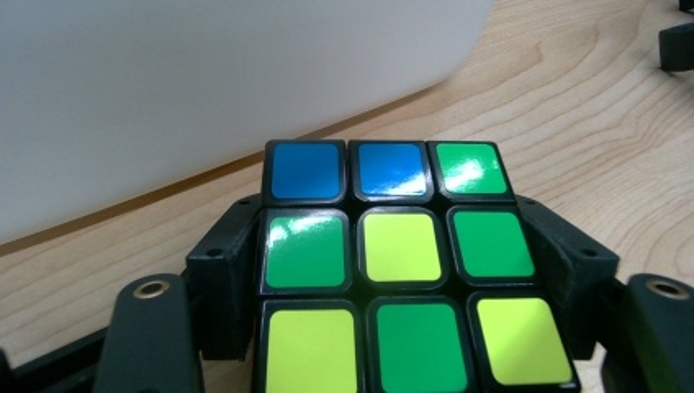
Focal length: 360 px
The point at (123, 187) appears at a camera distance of 114 mm.
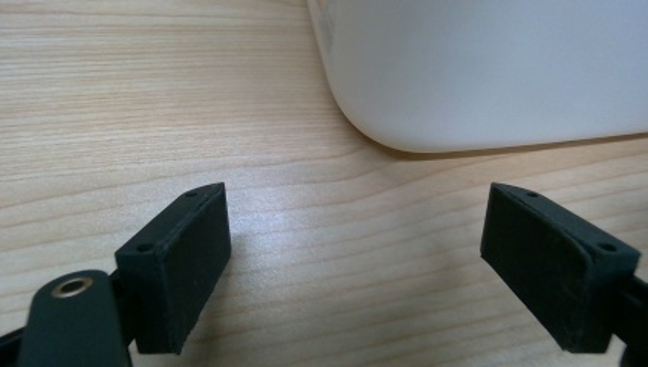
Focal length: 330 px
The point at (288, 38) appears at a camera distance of 152 mm.
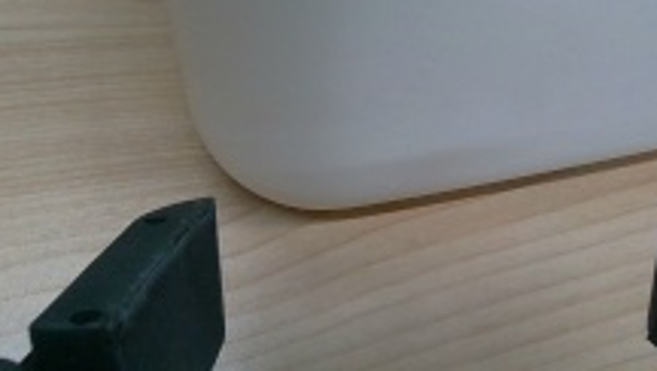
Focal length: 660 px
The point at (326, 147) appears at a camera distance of 144 mm.
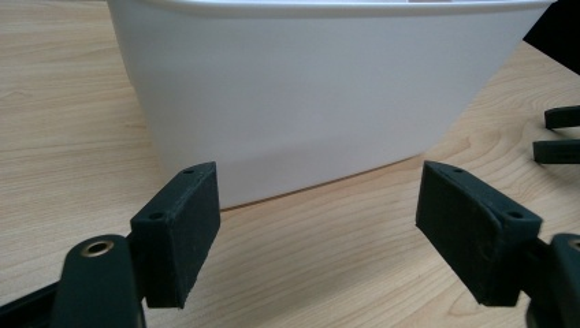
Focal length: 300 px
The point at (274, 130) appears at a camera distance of 154 mm.
